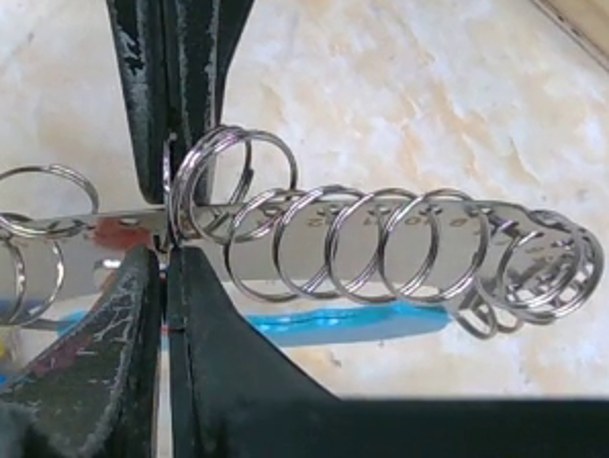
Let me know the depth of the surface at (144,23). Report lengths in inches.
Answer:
5.0 in
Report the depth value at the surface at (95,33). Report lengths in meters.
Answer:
0.338 m
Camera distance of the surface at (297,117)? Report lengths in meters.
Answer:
0.365 m
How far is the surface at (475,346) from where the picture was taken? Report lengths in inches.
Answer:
14.2 in
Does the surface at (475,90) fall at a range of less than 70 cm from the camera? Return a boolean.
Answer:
true
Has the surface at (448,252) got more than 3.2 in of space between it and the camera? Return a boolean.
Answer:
true
